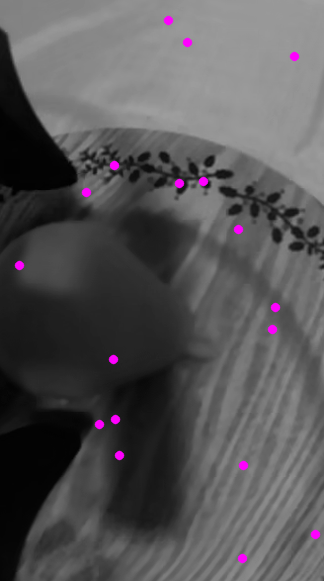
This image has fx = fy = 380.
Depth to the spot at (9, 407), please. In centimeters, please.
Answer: 17.8
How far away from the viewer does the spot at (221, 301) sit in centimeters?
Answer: 18.4
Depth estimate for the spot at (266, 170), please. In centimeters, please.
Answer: 20.1
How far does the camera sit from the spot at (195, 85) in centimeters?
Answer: 23.9
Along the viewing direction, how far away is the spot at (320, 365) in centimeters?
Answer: 16.9
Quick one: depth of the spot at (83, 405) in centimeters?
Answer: 17.6
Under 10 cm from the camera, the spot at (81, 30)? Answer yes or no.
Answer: no
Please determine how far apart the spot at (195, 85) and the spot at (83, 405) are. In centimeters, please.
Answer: 21.6
